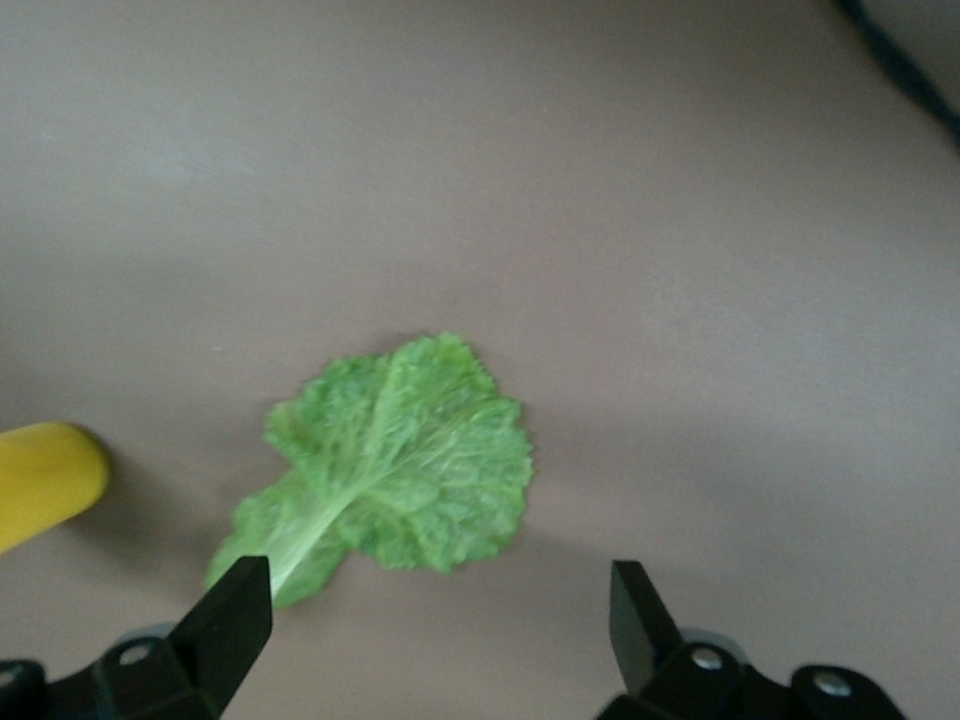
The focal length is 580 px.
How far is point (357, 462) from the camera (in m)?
0.27
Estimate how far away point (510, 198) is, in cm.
27.7
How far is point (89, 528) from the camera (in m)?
0.29
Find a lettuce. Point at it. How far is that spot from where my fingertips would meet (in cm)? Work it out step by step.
Where the fingertips would meet: pixel (445, 573), depth ≈ 16.4 cm
Lettuce: pixel (405, 446), depth ≈ 27.1 cm
Ahead = object depth - fingertip depth = 27.1 - 16.4 = 10.7 cm
Right of the fingertips ≈ -2.6 cm
Down from the fingertips ≈ -2.1 cm
Distance = sqrt(ahead^2 + right^2 + down^2) = sqrt(10.7^2 + (-2.6)^2 + (-2.1)^2) = 11.2 cm
